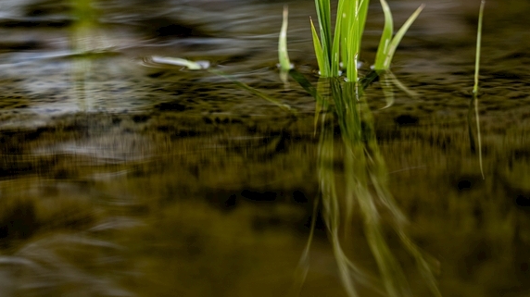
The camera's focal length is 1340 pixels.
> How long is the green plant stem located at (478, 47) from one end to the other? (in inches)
1.9 inches.
